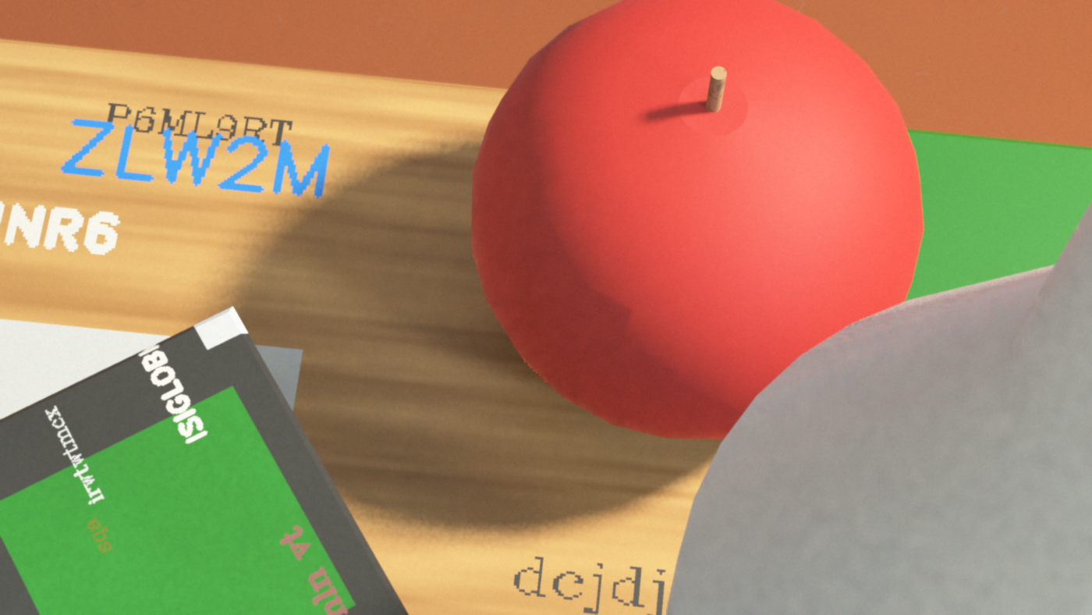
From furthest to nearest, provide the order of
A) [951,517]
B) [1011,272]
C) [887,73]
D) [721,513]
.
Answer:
1. [887,73]
2. [1011,272]
3. [721,513]
4. [951,517]

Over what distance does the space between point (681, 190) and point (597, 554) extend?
0.081 metres

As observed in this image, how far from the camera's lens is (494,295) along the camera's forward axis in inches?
16.15

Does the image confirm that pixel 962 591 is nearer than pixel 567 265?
Yes

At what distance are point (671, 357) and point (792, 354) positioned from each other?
0.020 m

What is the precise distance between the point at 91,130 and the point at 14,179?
18mm

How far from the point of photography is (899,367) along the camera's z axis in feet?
0.681

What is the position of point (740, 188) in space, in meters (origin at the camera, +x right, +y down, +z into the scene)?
(0.031, -0.019, 0.383)

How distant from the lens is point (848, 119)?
39.4 cm

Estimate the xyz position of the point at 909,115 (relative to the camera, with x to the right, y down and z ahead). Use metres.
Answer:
(0.187, -0.099, 1.222)

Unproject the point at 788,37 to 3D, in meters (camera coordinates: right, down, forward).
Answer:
(0.041, -0.046, 0.400)

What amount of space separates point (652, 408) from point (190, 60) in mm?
134

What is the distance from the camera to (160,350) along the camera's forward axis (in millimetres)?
273

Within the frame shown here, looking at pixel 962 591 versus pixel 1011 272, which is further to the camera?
pixel 1011 272

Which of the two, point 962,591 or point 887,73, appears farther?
point 887,73

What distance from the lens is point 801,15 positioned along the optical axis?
411 millimetres

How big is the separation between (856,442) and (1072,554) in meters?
0.030

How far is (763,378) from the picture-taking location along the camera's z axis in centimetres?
39.5

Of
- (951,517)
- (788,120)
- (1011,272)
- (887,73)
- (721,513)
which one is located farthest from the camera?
(887,73)

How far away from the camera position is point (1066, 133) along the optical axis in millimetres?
1220

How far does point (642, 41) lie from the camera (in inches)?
15.61

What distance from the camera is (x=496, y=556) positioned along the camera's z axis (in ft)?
1.412
